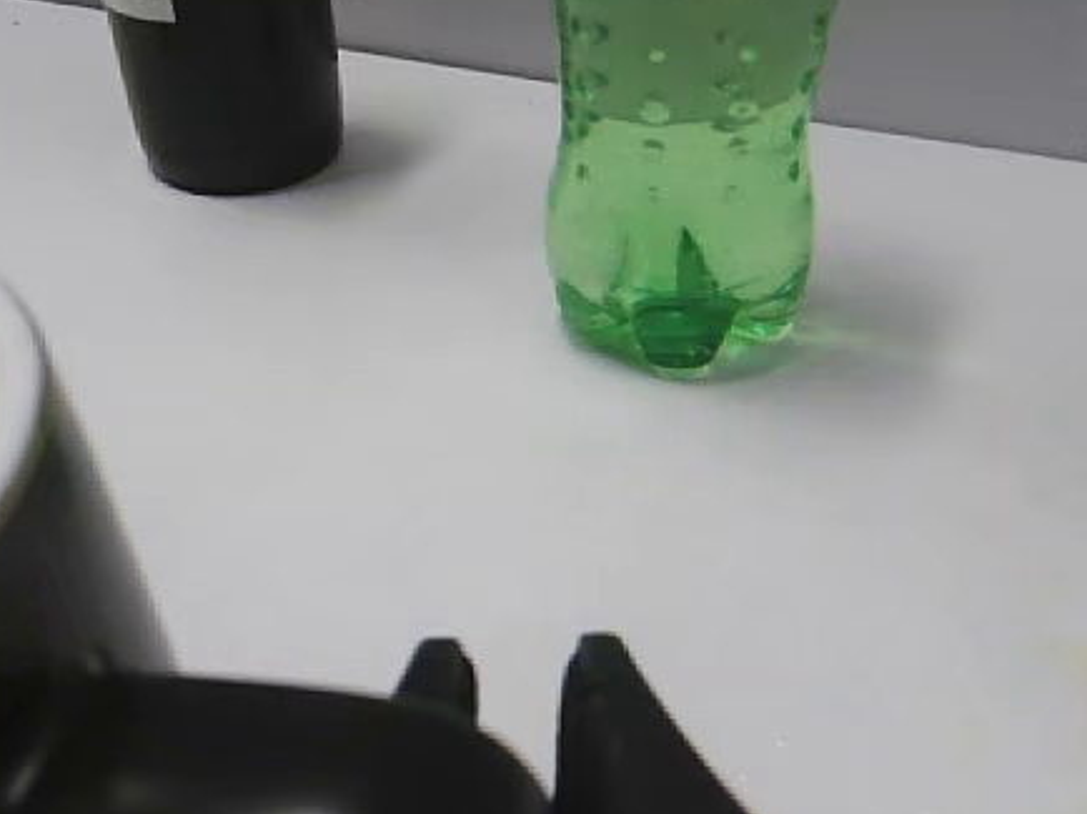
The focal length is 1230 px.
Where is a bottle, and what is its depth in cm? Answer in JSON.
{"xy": [692, 26], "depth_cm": 22.3}
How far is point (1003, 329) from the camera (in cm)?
28.5
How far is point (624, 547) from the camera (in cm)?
23.1
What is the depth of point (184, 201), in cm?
34.7
